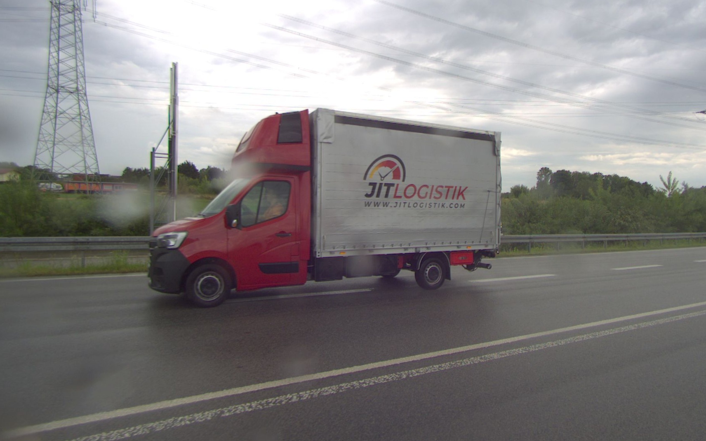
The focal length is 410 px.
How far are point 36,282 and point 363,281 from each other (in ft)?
20.1

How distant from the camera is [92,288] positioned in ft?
24.5

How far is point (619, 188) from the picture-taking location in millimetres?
34518

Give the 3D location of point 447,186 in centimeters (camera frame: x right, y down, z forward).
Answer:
(191, -66, 812)

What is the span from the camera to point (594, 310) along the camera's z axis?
20.8 feet

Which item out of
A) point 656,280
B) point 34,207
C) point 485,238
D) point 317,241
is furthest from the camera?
point 34,207

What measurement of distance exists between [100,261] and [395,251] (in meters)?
7.22

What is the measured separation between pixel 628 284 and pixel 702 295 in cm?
137

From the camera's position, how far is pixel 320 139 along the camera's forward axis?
26.7 ft

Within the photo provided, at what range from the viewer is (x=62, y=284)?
7.77 meters

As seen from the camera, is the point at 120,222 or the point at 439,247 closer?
the point at 439,247

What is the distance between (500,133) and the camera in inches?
346

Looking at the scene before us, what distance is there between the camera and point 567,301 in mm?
7070

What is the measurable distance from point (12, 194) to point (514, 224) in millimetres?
27274

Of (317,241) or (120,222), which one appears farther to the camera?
(120,222)

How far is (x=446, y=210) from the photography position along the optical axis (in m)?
8.24

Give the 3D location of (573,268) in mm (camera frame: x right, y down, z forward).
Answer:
(6370, 1316, 11437)

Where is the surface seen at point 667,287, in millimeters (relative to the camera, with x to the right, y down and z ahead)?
(6812, 1382, 8511)

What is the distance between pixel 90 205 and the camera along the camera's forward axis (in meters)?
26.4

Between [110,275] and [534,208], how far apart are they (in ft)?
31.3

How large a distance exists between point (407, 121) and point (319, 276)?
3.27 m

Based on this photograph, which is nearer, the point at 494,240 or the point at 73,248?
the point at 494,240

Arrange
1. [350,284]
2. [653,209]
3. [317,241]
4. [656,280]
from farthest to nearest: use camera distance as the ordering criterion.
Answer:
[653,209], [656,280], [350,284], [317,241]
